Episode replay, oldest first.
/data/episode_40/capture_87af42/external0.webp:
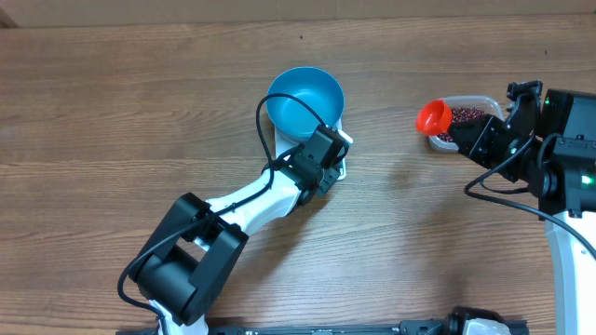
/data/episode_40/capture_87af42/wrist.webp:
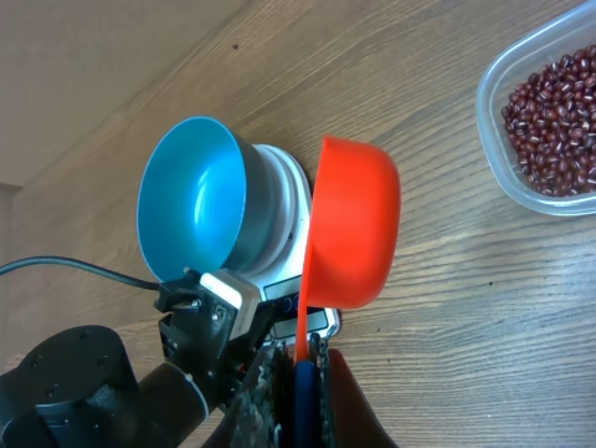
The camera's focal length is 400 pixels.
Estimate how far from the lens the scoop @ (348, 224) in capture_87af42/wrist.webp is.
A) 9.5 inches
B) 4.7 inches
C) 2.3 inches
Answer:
B
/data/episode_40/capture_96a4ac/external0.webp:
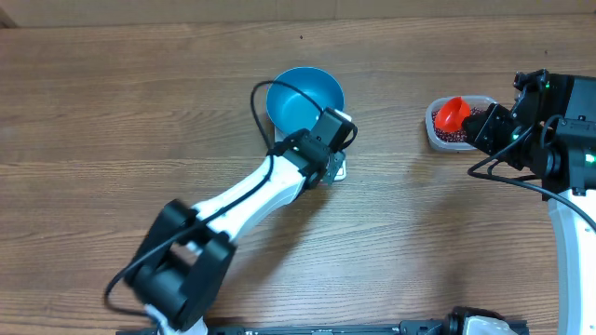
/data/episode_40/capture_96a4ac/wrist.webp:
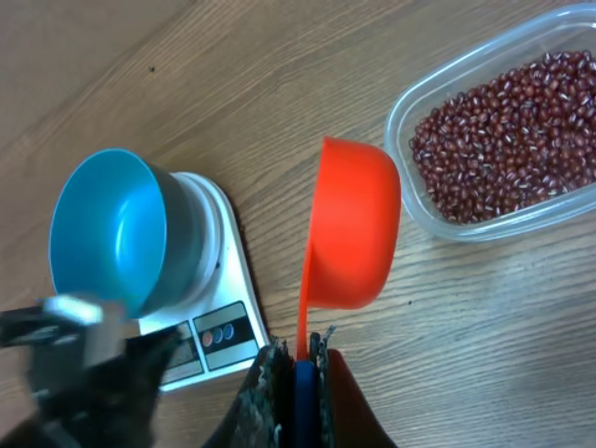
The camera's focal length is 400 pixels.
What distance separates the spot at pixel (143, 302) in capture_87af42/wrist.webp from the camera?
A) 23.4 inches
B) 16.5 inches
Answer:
A
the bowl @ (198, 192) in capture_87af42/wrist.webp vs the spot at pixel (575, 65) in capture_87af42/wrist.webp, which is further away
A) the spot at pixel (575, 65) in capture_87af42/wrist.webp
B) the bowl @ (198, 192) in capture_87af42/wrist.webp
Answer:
B
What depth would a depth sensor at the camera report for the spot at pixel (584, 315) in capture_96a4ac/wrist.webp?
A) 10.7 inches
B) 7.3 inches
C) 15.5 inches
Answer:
A
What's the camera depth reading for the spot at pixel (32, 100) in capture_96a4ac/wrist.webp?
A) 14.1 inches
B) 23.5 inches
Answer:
B
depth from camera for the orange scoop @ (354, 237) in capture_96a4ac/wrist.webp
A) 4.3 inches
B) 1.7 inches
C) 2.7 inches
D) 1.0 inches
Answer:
A
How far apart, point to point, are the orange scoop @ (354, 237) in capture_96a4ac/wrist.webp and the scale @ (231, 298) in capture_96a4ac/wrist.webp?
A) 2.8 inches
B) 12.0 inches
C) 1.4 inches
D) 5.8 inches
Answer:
B
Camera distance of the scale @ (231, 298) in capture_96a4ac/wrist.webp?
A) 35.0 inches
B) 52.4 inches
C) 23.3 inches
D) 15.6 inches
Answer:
D
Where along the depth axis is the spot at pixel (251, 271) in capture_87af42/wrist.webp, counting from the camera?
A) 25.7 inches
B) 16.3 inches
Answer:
B
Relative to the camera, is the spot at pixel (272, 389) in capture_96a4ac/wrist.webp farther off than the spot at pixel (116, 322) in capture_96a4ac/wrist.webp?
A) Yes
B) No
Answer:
B
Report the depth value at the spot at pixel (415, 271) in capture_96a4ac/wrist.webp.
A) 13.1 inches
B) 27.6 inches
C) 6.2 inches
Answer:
A
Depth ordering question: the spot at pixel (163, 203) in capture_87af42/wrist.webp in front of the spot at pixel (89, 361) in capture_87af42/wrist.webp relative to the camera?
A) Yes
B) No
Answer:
B
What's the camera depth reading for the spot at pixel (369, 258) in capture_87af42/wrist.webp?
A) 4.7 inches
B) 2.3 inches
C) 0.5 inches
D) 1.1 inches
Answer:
A
